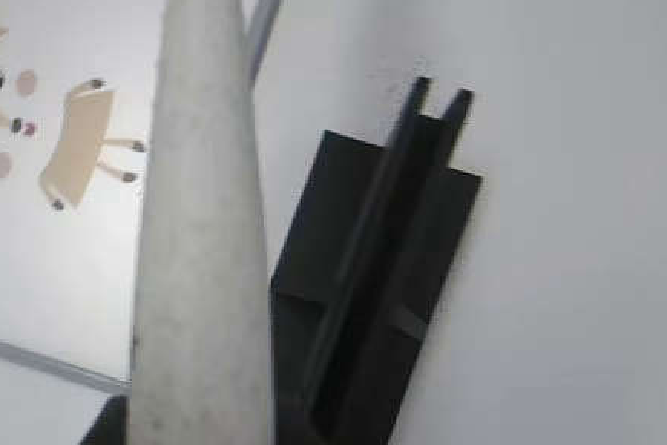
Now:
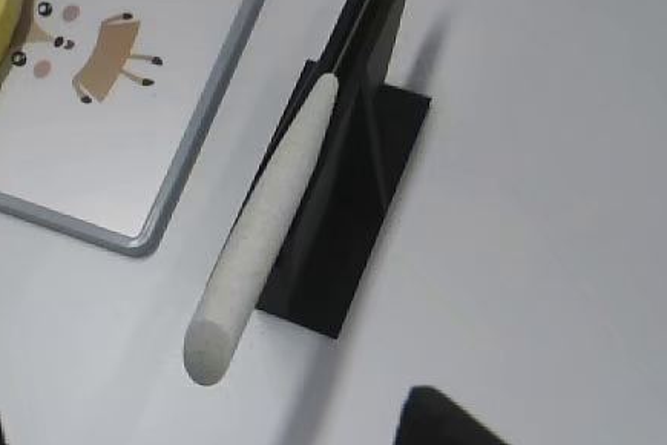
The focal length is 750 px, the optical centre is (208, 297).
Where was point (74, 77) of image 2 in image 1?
[40, 175]
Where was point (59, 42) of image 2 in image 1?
[17, 126]
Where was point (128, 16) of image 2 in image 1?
[97, 83]
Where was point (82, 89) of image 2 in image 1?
[51, 192]
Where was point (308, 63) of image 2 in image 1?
[328, 139]
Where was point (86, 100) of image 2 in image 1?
[58, 206]
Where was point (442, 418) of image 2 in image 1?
on the gripper
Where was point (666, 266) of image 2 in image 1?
out of view
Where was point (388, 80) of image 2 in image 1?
hidden
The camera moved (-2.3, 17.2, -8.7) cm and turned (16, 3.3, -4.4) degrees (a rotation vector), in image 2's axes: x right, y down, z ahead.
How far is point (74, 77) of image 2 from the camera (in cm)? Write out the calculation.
Match in image 1: (40, 175)
Lens distortion: small
Without the rotation = (40, 175) rotated by (-16, -3.3, 4.4) degrees = (-3, 371)
Shift in y = 371 - 77 = 294 px
Pixels from centre = 371 - 297 = 74 px
Depth = (focal length * move down - pixels from centre * move ahead) / shift = (750 * 17.2 - 74 * (-8.7)) / 294 = (12900 - (-643.8)) / 294 = 13543.8 / 294 = 46.1 cm
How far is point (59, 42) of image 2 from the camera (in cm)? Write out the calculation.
Match in image 1: (17, 126)
Lens distortion: small
Without the rotation = (17, 126) rotated by (-16, -3.3, 4.4) degrees = (-19, 322)
Shift in y = 322 - 42 = 280 px
Pixels from centre = 322 - 297 = 25 px
Depth = (focal length * move down - pixels from centre * move ahead) / shift = (750 * 17.2 - 25 * (-8.7)) / 280 = (12900 - (-217.5)) / 280 = 13117.5 / 280 = 46.8 cm
